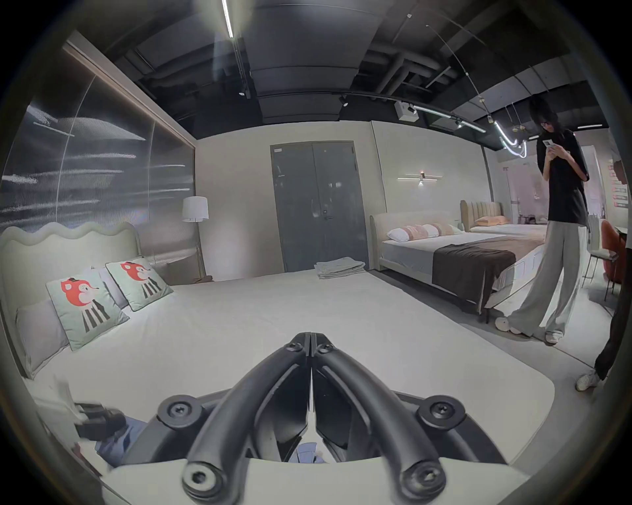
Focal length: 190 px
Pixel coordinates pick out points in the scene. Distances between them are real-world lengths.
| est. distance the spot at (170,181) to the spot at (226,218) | 1.1 m |
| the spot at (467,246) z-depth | 1.4 m |
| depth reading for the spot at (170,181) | 2.0 m |
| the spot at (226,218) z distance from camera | 2.8 m |
